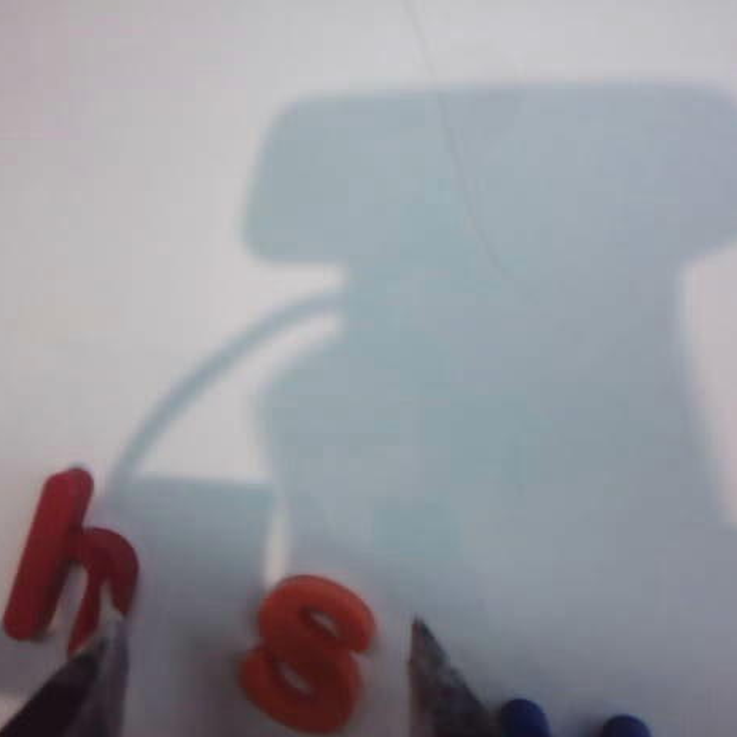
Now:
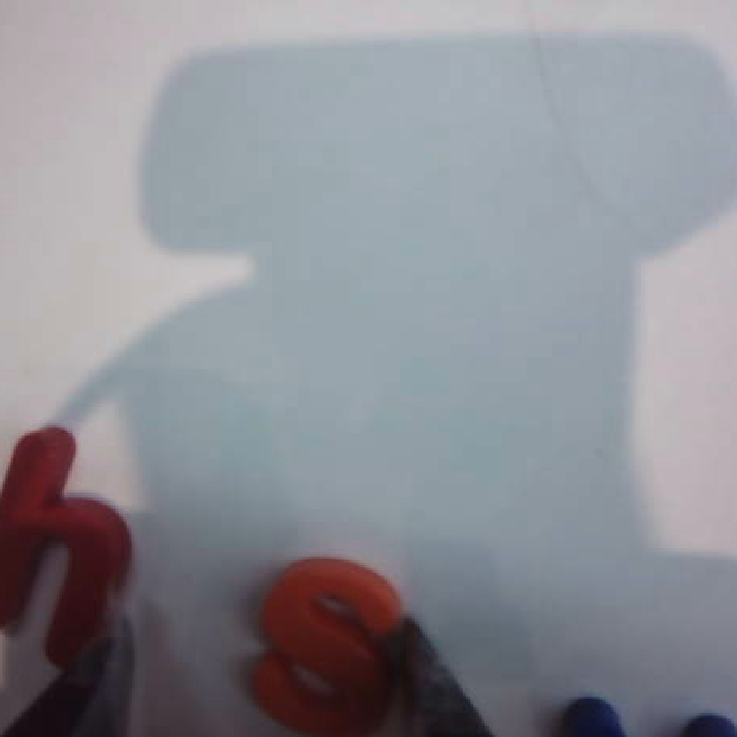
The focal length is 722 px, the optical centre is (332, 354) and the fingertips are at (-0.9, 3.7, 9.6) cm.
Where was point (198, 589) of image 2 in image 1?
[196, 605]
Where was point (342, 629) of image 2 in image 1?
[321, 636]
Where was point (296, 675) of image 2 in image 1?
[282, 676]
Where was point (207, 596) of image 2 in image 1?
[204, 610]
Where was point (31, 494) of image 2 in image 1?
[56, 525]
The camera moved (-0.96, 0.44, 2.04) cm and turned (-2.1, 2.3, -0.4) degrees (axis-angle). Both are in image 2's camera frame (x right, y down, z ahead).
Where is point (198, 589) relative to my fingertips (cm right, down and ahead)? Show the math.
Match in image 1: (196, 605)
Lens distortion: small
Corrected for the turn = (196, 605) rotated by (2.1, -2.3, 0.4) degrees = (166, 577)
Parallax in x = 166 - 198 = -32 px
Pixels from centre = 166 - 332 = -166 px
Depth = (focal length · move right - pixels from centre · move ahead) / parallax = (722 · (-0.96) - (-166) · 2.04) / (-32) = (-693.12 - (-338.64)) / (-32) = -354.48 / (-32) = 11.1 cm
Right of the camera = (x - centre x) · depth / focal length = (198 - 332) · 11.1 / 722 = -2.1 cm
Down from the camera = (y - centre y) · depth / focal length = (589 - 354) · 11.1 / 722 = 3.6 cm
Offset = (right, down, depth) - fingertips = (-2.1, 3.6, 11.1) - (-0.9, 3.7, 9.6) = (-1.2, -0.1, 1.5) cm
Between the fingers? maybe
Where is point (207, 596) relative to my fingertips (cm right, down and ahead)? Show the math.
Match in image 1: (204, 610)
Lens distortion: small
Corrected for the turn = (204, 610) rotated by (2.1, -2.3, 0.4) degrees = (174, 581)
Parallax in x = 174 - 207 = -33 px
Pixels from centre = 174 - 332 = -158 px
Depth = (focal length · move right - pixels from centre · move ahead) / parallax = (722 · (-0.96) - (-158) · 2.04) / (-33) = (-693.12 - (-322.32)) / (-33) = -370.8 / (-33) = 11.2 cm
Right of the camera = (x - centre x) · depth / focal length = (207 - 332) · 11.2 / 722 = -1.9 cm
Down from the camera = (y - centre y) · depth / focal length = (596 - 354) · 11.2 / 722 = 3.8 cm
Offset = (right, down, depth) - fingertips = (-1.9, 3.8, 11.2) - (-0.9, 3.7, 9.6) = (-1.0, 0.1, 1.6) cm
Between the fingers? maybe
